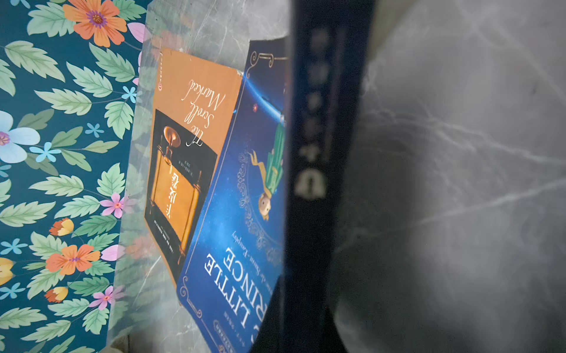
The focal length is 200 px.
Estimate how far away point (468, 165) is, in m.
0.07
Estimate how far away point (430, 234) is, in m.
0.08
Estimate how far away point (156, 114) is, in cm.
26.4
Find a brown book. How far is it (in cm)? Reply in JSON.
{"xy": [197, 86], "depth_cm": 19.1}
